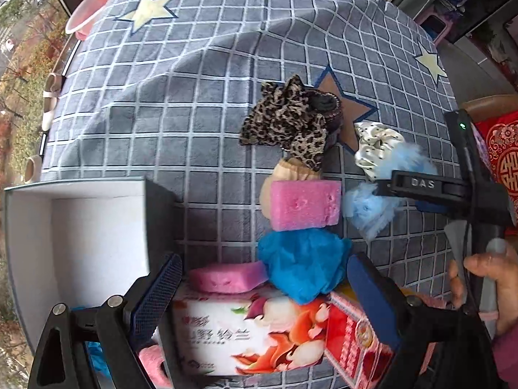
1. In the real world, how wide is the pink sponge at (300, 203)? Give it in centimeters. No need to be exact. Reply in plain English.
The breadth of the pink sponge at (300, 203) is about 5cm.
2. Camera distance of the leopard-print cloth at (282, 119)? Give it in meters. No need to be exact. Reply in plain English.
In camera coordinates, the leopard-print cloth at (282, 119) has a depth of 0.21m.
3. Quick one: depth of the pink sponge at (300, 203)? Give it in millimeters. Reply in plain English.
The pink sponge at (300, 203) is at a depth of 209mm.
